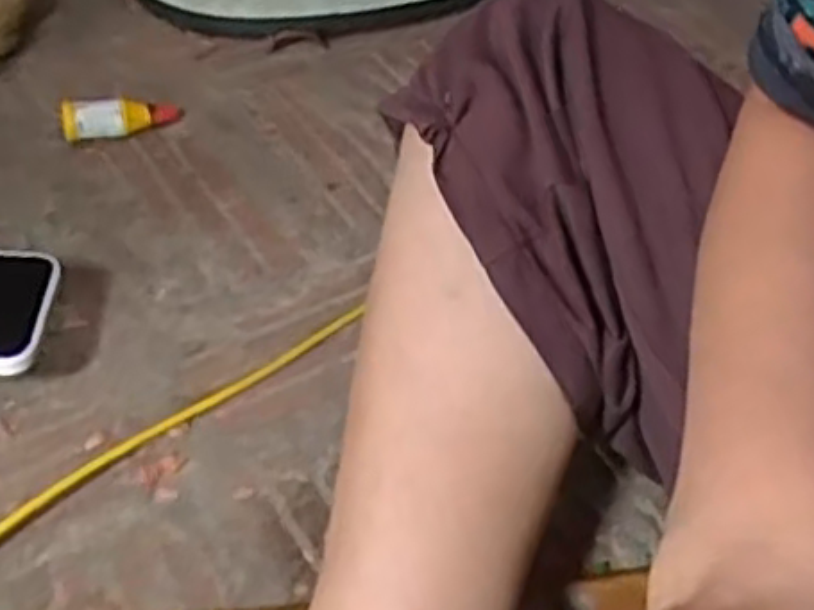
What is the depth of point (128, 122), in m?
0.683
